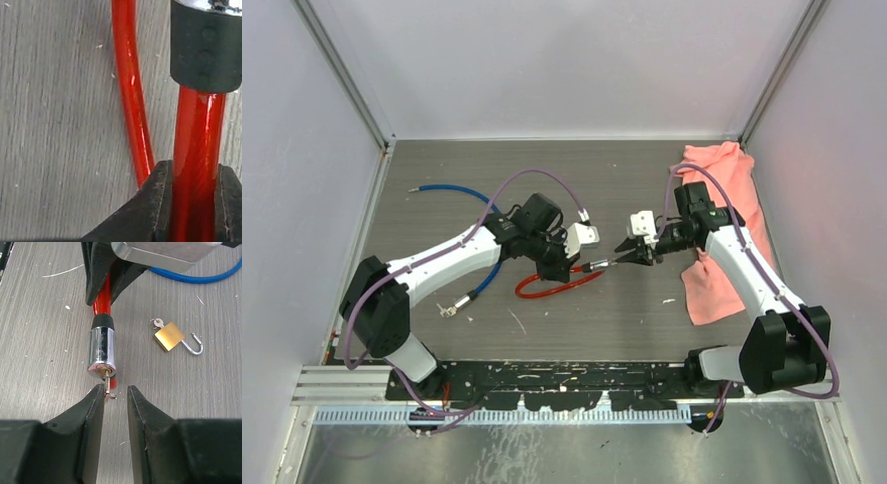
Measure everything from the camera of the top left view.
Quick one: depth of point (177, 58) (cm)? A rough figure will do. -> 10 centimetres
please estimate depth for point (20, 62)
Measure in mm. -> 252 millimetres
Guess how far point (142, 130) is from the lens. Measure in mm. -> 249 millimetres
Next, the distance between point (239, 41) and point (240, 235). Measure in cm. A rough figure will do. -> 4 centimetres
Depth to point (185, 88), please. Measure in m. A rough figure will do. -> 0.11 metres
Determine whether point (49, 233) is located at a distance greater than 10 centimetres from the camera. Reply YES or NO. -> YES
